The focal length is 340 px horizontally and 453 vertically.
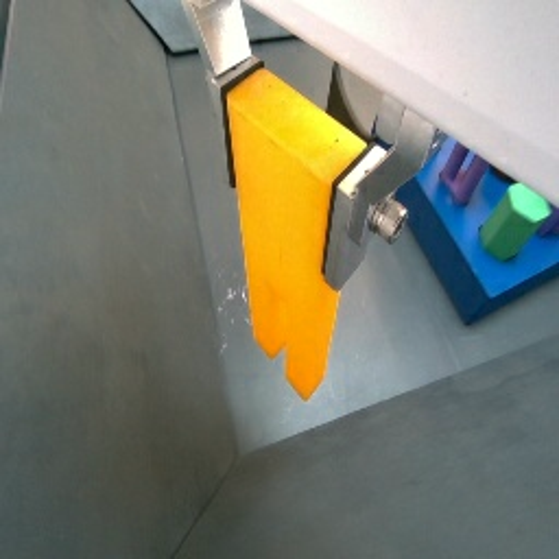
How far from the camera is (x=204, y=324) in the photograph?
0.354 m

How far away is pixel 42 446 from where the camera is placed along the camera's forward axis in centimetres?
20.6

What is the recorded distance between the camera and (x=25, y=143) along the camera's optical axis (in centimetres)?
28.5

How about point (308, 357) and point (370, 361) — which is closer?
point (308, 357)

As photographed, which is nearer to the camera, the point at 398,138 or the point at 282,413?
the point at 398,138

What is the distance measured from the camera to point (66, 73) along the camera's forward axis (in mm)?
359

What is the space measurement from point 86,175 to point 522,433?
41.3 cm

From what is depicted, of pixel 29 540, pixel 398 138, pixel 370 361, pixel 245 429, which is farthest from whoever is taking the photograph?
pixel 370 361

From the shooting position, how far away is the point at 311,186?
0.114 m

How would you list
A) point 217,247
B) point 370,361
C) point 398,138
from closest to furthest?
1. point 398,138
2. point 370,361
3. point 217,247

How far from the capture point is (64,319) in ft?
0.814

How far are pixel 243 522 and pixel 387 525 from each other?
0.329 feet

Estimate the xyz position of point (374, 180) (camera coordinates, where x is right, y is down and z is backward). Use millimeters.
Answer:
(30, -22, -101)

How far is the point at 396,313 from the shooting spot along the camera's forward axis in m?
0.394

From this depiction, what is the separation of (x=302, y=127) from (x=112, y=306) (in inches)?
8.86

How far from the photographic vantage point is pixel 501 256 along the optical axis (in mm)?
366

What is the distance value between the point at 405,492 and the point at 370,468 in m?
0.032

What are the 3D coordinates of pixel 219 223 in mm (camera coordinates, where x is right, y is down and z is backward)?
(-68, -53, -434)

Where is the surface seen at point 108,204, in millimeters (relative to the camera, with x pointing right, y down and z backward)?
(-159, -54, -326)

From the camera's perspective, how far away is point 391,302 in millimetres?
400

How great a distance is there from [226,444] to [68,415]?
0.441ft

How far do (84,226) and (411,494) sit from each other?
307mm
